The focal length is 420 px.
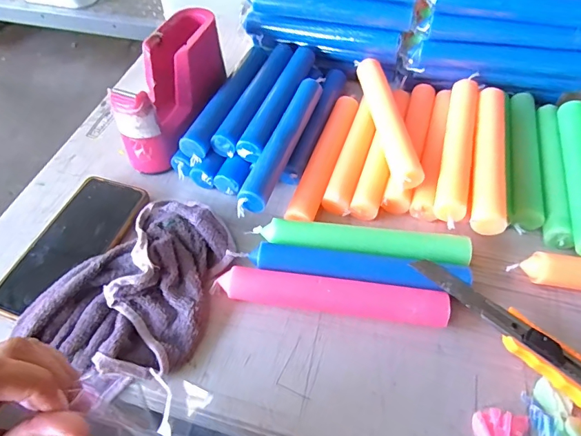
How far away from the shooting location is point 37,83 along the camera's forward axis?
166.6 cm

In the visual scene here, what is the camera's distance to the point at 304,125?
476mm

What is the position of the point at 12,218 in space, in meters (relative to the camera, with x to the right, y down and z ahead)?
(-0.290, 0.000, 0.438)

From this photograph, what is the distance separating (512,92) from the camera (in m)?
0.53

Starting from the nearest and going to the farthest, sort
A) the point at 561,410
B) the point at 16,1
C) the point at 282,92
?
1. the point at 561,410
2. the point at 282,92
3. the point at 16,1

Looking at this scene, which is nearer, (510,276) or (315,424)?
(315,424)

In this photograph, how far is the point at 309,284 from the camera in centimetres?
36.3

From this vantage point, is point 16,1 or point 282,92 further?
point 16,1

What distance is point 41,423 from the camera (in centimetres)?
19.7

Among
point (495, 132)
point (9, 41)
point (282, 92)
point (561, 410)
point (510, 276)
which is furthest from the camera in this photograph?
point (9, 41)

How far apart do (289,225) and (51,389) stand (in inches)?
9.44

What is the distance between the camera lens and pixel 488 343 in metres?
0.35

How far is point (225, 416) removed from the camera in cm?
32.3

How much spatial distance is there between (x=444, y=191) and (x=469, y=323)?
12.1cm

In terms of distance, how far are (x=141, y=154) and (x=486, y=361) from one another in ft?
1.27

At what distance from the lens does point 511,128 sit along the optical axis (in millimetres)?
490

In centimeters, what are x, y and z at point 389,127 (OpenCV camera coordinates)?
(10.4, -9.5, 44.7)

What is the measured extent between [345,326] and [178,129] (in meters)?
0.28

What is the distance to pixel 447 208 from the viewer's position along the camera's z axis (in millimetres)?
395

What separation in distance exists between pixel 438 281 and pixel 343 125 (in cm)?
21.9

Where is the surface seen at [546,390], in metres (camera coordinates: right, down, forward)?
(0.196, 0.132, 0.325)

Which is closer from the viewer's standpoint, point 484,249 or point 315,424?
point 315,424

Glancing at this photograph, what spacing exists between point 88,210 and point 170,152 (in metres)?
0.11
